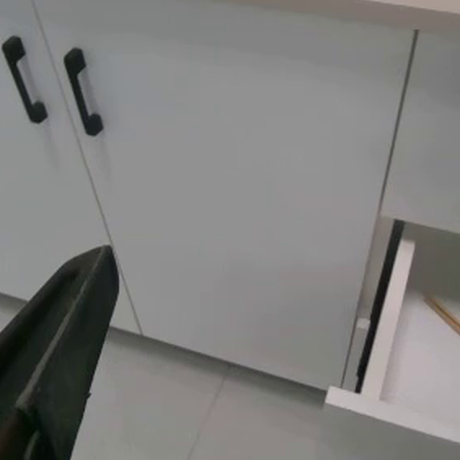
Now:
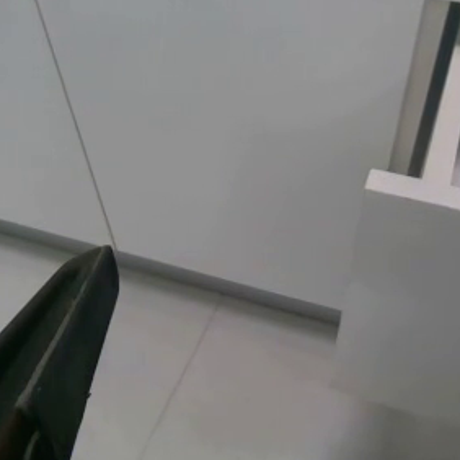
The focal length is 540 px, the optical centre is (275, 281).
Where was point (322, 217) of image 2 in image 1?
[308, 331]
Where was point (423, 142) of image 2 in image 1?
[382, 292]
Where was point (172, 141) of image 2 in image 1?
[191, 273]
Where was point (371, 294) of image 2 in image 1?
[333, 450]
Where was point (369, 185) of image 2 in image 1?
[329, 405]
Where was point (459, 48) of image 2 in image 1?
[403, 242]
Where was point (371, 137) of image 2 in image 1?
[343, 287]
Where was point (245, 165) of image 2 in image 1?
[248, 294]
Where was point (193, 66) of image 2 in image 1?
[210, 232]
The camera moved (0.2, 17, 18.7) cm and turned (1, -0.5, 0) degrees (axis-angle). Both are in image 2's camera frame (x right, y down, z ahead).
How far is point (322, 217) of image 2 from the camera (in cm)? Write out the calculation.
In image 1: (308, 331)
Lens distortion: small
Without the rotation = (308, 331) rotated by (-1, 0.5, 0) degrees = (313, 341)
Disparity in y = 341 - 217 = 124 px
Pixels from centre = 341 - 281 = 60 px
Depth = (focal length * move down - pixels from centre * move ahead) / disparity = (540 * 17 - 60 * 18.7) / 124 = (9180 - 1122) / 124 = 8058 / 124 = 65.0 cm
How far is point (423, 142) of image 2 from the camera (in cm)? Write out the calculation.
In image 1: (382, 292)
Lens distortion: small
Without the rotation = (382, 292) rotated by (-1, 0.5, 0) degrees = (387, 301)
Disparity in y = 301 - 142 = 159 px
Pixels from centre = 301 - 281 = 20 px
Depth = (focal length * move down - pixels from centre * move ahead) / disparity = (540 * 17 - 20 * 18.7) / 159 = (9180 - 374) / 159 = 8806 / 159 = 55.4 cm
